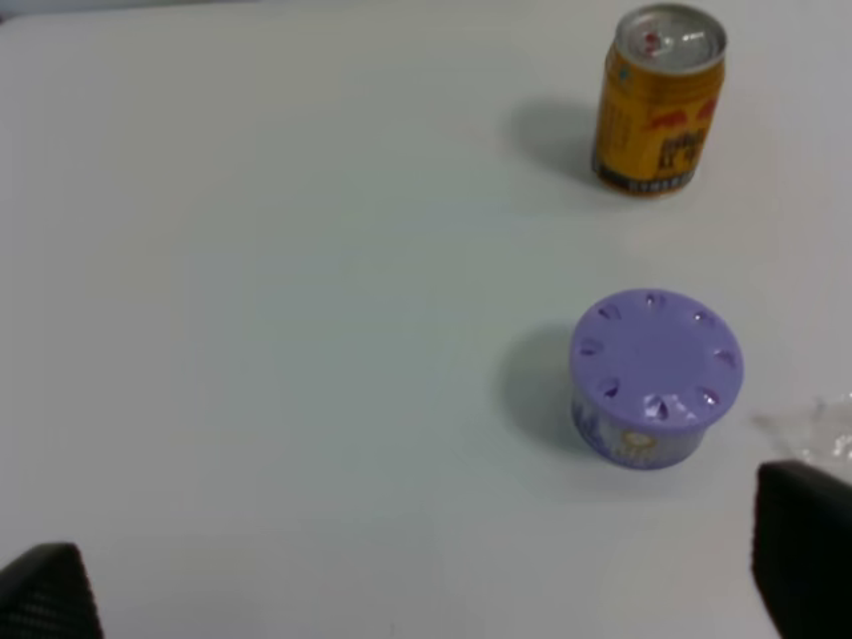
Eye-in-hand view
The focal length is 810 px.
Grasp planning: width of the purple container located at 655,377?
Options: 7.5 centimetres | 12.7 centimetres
7.5 centimetres
